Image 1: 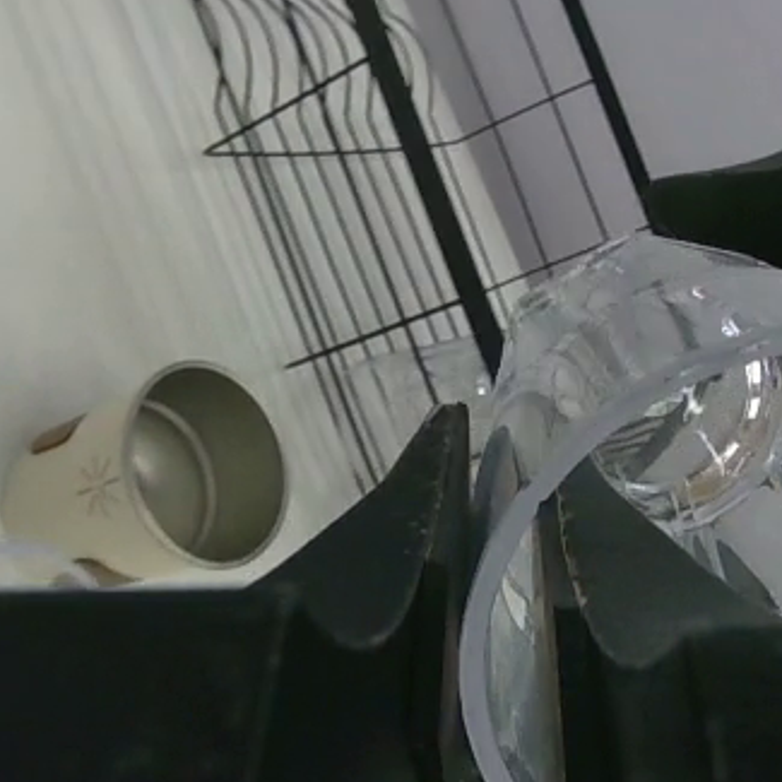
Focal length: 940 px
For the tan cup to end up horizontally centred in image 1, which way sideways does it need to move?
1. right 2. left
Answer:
1.
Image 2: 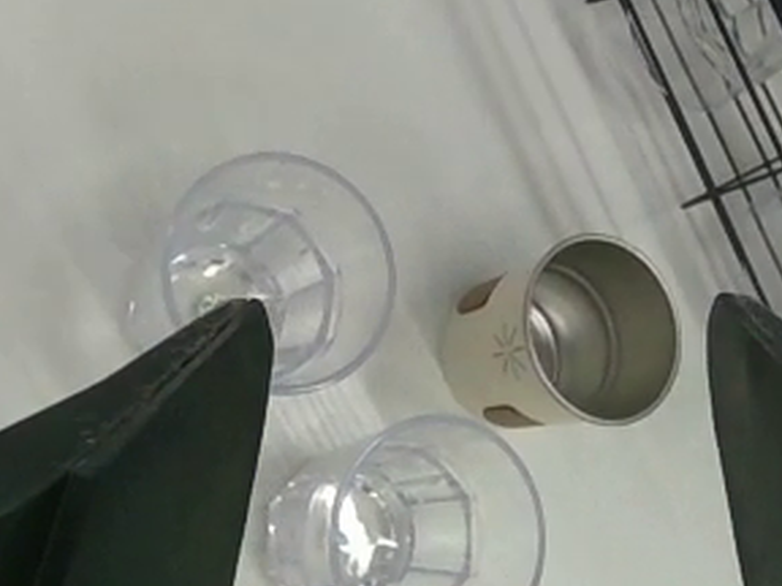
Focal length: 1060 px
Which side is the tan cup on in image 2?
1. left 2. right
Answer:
2.
